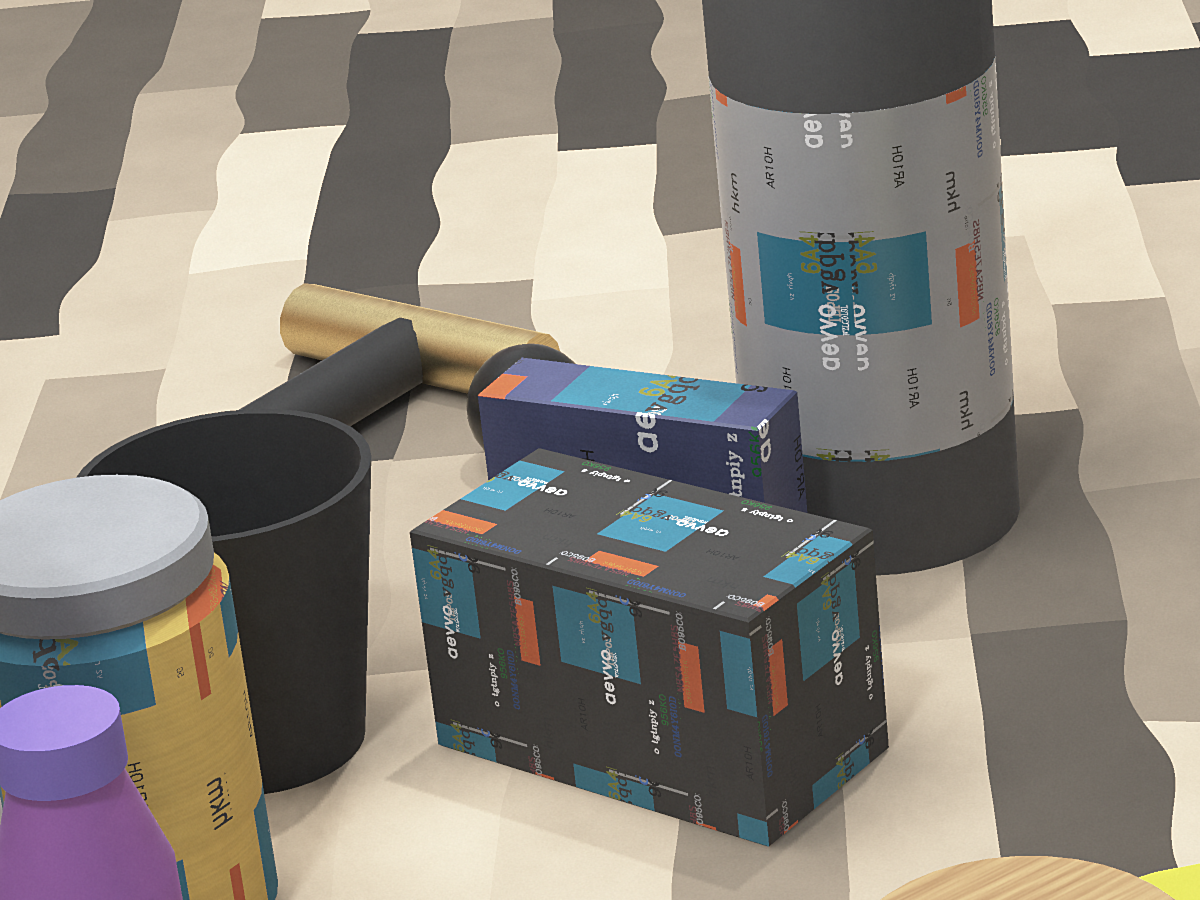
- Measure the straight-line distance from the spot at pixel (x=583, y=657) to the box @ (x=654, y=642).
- Approximately 1.1 inches
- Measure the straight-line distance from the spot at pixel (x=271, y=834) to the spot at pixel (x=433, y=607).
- Approximately 3.1 inches
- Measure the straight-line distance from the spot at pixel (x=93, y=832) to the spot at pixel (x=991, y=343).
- Approximately 15.9 inches
